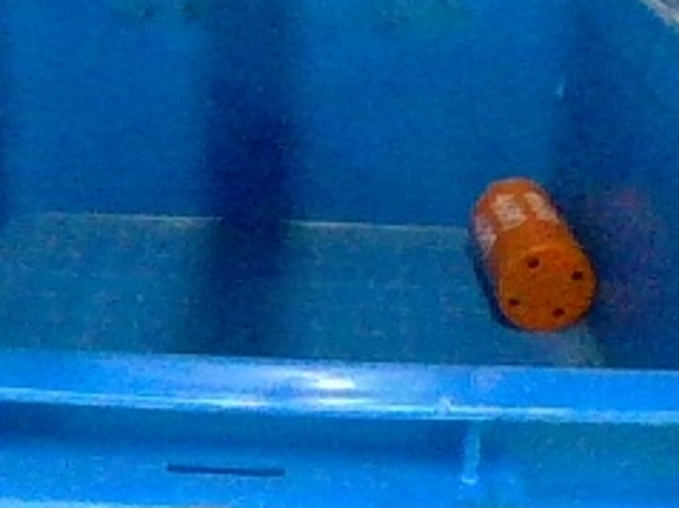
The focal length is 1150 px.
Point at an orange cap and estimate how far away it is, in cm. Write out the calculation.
Position in the image: (543, 281)
Edges: (489, 276), (570, 236)
Size in the image = √((570 − 489)² + (276 − 236)²) = 90 px
Real size ≈ 4.1 cm
Depth = focal length × real size / size in the image = 1150 × 4.1 / 90 = 52.4 cm
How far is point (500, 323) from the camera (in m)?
0.54
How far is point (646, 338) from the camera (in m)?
0.45
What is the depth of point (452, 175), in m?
0.61
